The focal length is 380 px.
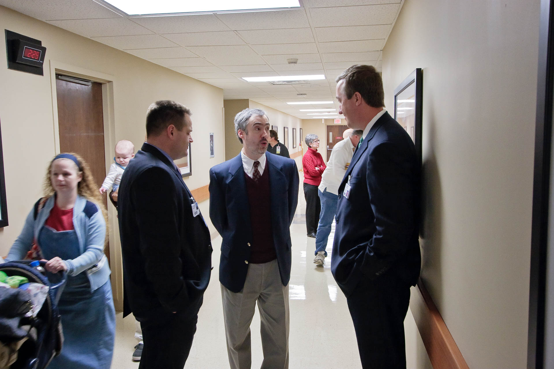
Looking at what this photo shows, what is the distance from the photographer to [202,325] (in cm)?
359

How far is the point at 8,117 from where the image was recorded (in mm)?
2729

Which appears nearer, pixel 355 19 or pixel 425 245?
pixel 425 245

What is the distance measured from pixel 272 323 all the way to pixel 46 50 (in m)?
2.74

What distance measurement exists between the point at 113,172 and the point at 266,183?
201 centimetres

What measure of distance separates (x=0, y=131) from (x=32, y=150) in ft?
1.11

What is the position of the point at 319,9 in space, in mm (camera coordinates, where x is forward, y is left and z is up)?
(2887, -319, 1319)

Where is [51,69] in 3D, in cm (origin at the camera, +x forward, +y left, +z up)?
(313, 185, 95)

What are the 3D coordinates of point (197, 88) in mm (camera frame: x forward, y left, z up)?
(6539, 1355, 1646)

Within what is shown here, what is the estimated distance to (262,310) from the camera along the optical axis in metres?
2.36

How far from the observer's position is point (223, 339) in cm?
333

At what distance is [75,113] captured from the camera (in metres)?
3.54

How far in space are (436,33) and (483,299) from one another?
1.25 meters

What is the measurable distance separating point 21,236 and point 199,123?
15.2 ft

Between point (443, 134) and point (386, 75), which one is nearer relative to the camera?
point (443, 134)

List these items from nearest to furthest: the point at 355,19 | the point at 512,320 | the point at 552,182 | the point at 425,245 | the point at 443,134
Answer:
the point at 552,182 → the point at 512,320 → the point at 443,134 → the point at 425,245 → the point at 355,19

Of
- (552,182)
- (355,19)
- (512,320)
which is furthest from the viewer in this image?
(355,19)

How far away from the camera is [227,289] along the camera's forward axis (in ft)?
7.49

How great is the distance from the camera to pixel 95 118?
384cm

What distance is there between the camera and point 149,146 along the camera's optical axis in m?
1.74

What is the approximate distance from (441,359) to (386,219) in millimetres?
604

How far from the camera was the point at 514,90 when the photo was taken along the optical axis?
2.85ft

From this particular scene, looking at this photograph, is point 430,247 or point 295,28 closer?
point 430,247
